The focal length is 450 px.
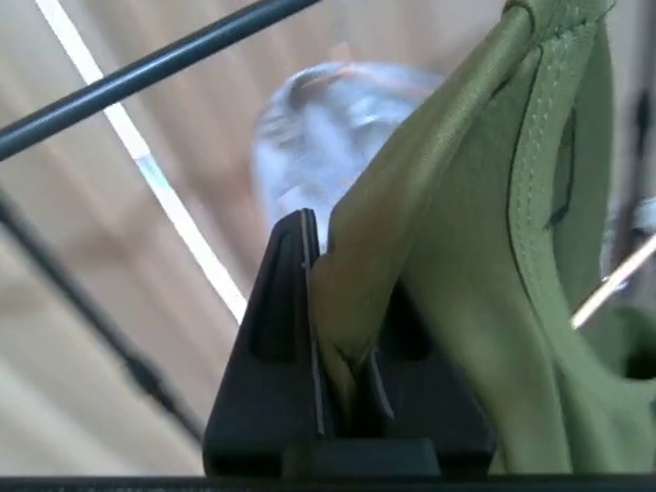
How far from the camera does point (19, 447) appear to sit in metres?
0.743

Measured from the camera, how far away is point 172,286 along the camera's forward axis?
69.7 cm

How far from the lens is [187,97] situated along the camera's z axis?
0.555 metres

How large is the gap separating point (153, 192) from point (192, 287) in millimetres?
185

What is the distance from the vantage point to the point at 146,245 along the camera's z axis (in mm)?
640

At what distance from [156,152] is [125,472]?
0.699m

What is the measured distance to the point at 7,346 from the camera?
24.97 inches

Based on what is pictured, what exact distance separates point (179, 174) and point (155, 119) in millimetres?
86

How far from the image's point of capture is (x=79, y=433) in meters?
0.780

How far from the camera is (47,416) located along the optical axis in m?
0.731

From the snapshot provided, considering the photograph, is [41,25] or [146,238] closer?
[41,25]

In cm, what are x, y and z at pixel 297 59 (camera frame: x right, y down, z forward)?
(-4.3, -25.3, 59.6)

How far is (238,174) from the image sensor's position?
2.144 ft

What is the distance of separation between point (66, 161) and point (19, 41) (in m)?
0.143

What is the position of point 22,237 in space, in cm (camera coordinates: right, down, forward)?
(-26.5, -0.8, 35.8)

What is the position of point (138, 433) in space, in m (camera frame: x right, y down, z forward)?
(-0.372, 0.369, 0.832)

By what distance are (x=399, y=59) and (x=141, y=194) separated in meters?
0.420

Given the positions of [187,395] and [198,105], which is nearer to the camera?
[198,105]

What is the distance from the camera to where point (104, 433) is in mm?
803

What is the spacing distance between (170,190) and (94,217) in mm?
110
